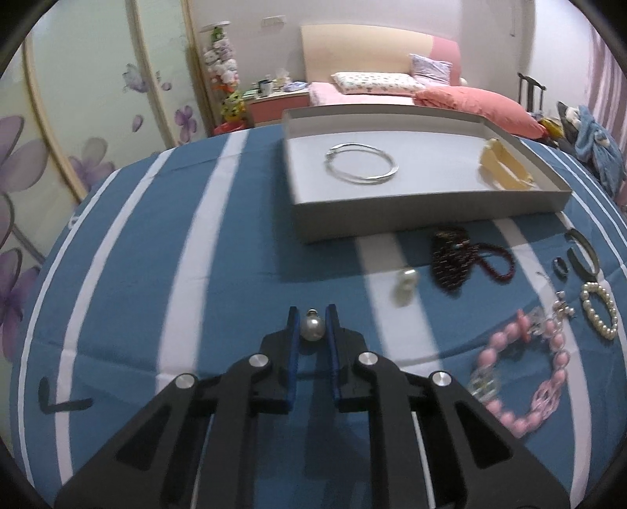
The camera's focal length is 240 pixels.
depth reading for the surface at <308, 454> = 83 millimeters
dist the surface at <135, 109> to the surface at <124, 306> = 1232 millimeters
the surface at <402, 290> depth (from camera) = 136 millimeters
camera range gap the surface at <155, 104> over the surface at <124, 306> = 787 millimeters
